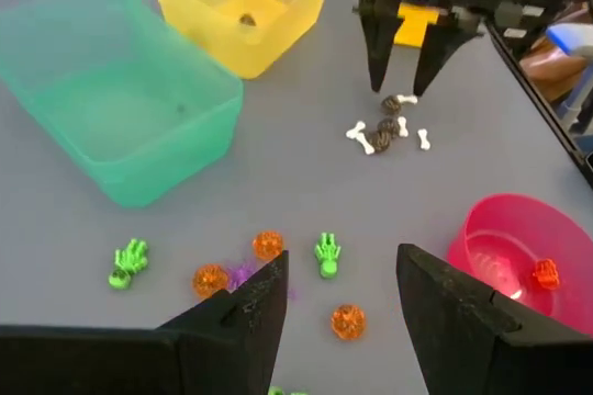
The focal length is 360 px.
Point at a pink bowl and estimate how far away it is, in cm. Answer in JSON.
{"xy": [517, 232], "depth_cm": 30.4}
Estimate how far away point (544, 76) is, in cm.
108.4
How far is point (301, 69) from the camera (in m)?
0.40
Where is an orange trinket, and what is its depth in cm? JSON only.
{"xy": [347, 317], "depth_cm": 24.3}
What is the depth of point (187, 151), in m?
0.26
